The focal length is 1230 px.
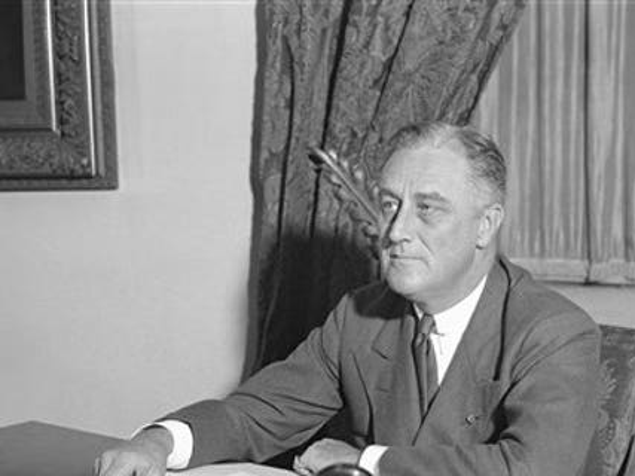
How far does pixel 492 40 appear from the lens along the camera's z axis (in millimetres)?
3566

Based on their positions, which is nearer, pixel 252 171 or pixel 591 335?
pixel 591 335

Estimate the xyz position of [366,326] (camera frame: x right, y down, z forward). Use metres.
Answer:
(0.11, 0.20, 2.83)

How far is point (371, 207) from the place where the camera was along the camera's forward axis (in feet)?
10.7

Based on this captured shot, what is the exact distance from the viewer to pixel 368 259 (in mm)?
3769

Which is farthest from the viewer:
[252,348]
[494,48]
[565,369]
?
[252,348]

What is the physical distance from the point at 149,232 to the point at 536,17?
61.9 inches

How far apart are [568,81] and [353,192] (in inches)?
30.7

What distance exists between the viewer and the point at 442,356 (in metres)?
2.68

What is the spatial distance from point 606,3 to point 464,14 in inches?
15.9

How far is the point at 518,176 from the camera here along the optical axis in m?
3.71

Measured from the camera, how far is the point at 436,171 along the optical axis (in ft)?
8.36

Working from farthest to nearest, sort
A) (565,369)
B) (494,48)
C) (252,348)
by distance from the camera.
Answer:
(252,348), (494,48), (565,369)

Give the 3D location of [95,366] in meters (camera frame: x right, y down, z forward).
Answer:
(-0.81, 0.47, 4.54)

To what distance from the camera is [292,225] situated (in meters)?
3.89

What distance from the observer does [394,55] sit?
3.67 metres

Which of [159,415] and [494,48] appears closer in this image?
[494,48]

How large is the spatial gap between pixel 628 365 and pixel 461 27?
4.23ft

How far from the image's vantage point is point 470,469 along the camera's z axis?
2316mm

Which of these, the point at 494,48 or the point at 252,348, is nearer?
the point at 494,48

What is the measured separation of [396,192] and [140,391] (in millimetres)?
2148

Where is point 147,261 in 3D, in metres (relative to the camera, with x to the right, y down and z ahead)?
(-0.60, 0.08, 4.39)

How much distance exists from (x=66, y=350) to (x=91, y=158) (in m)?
0.75
